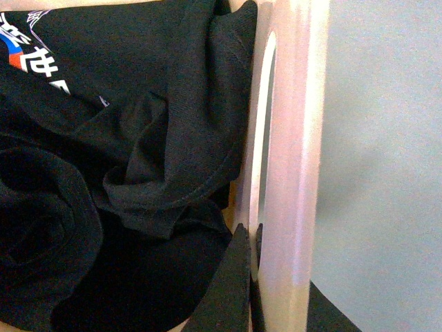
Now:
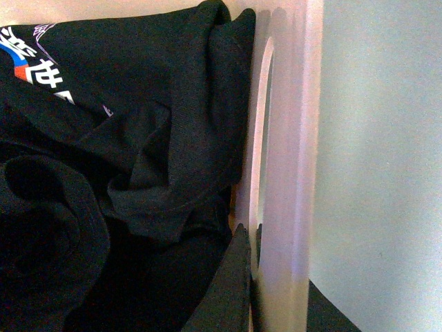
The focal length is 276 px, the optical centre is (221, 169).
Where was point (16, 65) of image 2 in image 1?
[10, 52]
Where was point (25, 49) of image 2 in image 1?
[19, 36]
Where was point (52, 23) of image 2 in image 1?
[46, 10]
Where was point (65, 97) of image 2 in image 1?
[61, 87]
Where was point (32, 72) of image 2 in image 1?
[27, 60]
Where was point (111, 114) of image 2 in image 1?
[107, 105]
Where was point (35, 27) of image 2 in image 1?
[29, 13]
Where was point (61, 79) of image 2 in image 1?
[56, 68]
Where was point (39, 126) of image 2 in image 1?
[33, 116]
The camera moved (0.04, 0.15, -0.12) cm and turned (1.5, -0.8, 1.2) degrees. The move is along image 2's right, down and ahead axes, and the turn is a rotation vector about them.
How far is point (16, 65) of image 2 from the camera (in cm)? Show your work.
Match in image 1: (10, 52)
Lens distortion: small
Corrected for the turn = (10, 52) rotated by (-1.5, 0.8, -1.2) degrees = (16, 66)
Parallax in y = 66 − 65 = 1 px, too small to triangulate
Estimated depth ≈ 25.2 cm
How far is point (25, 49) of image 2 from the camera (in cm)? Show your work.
Match in image 1: (19, 36)
Lens distortion: small
Corrected for the turn = (19, 36) rotated by (-1.5, 0.8, -1.2) degrees = (25, 50)
Parallax in y = 50 − 49 = 1 px, too small to triangulate
Estimated depth ≈ 24.4 cm
